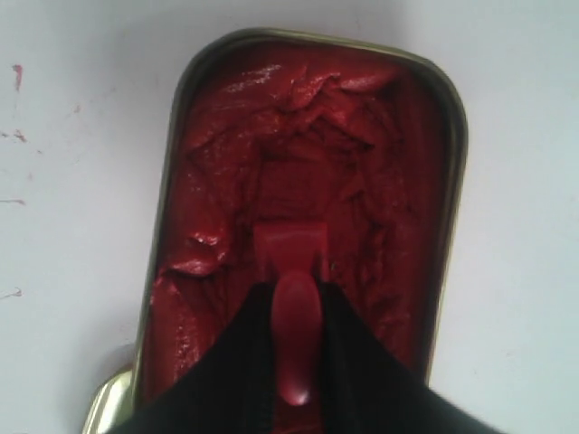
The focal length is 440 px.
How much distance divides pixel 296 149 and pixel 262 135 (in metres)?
0.01

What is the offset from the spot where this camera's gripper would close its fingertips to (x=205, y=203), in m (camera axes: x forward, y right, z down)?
(0.019, -0.027, -0.030)

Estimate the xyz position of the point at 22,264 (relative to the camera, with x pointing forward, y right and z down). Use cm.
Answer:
(17.9, -10.6, 2.7)

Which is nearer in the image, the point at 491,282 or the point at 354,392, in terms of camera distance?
the point at 354,392

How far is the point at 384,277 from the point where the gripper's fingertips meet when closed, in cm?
4.2

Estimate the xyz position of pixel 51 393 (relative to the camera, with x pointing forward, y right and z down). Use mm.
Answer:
(195, -103, 85)

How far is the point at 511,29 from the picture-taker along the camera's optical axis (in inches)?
5.48

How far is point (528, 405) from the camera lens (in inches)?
7.14

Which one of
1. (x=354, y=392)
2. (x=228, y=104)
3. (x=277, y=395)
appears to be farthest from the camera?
(x=228, y=104)

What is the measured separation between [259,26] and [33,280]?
133 millimetres

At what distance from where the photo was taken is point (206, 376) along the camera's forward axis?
74mm

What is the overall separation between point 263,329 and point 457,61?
0.346 feet

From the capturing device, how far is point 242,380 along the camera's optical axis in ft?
0.24

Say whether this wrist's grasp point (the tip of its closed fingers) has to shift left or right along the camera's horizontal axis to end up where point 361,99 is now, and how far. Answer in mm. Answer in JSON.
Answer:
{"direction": "right", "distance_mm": 21}

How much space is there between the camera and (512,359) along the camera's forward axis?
0.17 m

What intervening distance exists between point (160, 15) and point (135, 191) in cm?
6.2

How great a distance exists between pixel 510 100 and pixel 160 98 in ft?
0.38

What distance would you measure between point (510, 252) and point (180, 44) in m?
0.14

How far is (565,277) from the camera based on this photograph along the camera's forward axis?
0.538 ft

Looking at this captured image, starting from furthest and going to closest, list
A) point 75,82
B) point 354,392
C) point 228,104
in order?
point 75,82, point 228,104, point 354,392

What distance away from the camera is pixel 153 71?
0.503 feet

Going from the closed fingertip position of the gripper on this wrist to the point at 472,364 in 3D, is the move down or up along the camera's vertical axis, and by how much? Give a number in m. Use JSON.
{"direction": "down", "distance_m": 0.034}

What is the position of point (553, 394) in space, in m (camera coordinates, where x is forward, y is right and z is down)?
(0.179, 0.106, 0.079)

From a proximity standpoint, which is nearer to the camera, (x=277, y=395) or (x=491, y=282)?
(x=277, y=395)

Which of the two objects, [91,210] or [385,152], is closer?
[385,152]

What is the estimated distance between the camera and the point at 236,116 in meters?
0.14

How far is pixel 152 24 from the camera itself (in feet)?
0.49
